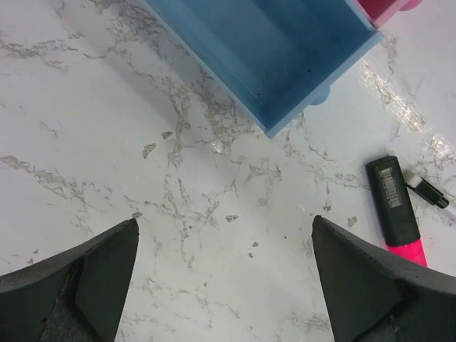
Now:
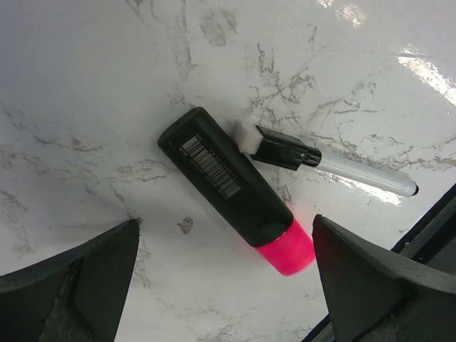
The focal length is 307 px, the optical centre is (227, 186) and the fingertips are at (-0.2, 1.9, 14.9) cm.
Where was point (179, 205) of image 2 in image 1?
[354, 207]
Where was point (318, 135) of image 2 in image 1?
[447, 192]
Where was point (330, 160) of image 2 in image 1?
[453, 208]
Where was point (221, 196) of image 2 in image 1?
[388, 205]
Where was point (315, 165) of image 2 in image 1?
[443, 207]
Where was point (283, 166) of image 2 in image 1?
[427, 200]
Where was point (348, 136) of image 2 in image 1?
out of view
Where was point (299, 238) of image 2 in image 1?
[420, 251]
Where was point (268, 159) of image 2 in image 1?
[421, 193]
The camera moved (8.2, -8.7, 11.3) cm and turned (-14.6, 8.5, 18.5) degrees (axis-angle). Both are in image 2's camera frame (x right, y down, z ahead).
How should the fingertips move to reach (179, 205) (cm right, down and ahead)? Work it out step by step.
In image 1: (354, 207)
Lens distortion: small
Corrected for the turn = (354, 207) rotated by (14.6, -8.5, -18.5) degrees = (295, 96)
Disparity in x = 295 - 179 = 116 px
Pixels from centre = 295 - 227 = 68 px
Depth = (focal length * move right - pixels from centre * move ahead) / disparity = (307 * 8.2 - 68 * 11.3) / 116 = (2517.4 - 768.4) / 116 = 1749 / 116 = 15.1 cm
Right of the camera = (x - centre x) * depth / focal length = (179 - 227) * 15.1 / 307 = -2.4 cm
Down from the camera = (y - centre y) * depth / focal length = (205 - 186) * 15.1 / 307 = 0.9 cm
Offset = (right, down, depth) - fingertips = (-2.4, 0.9, 15.1) - (-0.2, 1.9, 14.9) = (-2.2, -1.0, 0.2) cm
If I closed now, would that point be between the fingertips? maybe
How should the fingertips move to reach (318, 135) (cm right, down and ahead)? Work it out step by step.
In image 1: (447, 192)
Lens distortion: small
Corrected for the turn = (447, 192) rotated by (14.6, -8.5, -18.5) degrees = (373, 55)
Disparity in y = 55 - 135 = -80 px
Pixels from centre = 55 - 186 = -131 px
Depth = (focal length * move down - pixels from centre * move ahead) / disparity = (307 * (-8.7) - (-131) * 11.3) / (-80) = (-2670.9 - (-1480.3)) / (-80) = -1190.6 / (-80) = 14.9 cm
Right of the camera = (x - centre x) * depth / focal length = (318 - 227) * 14.9 / 307 = 4.4 cm
Down from the camera = (y - centre y) * depth / focal length = (135 - 186) * 14.9 / 307 = -2.5 cm
Offset = (right, down, depth) - fingertips = (4.4, -2.5, 14.9) - (-0.2, 1.9, 14.9) = (4.6, -4.4, 0.0) cm
If I closed now, would that point be between the fingertips? no
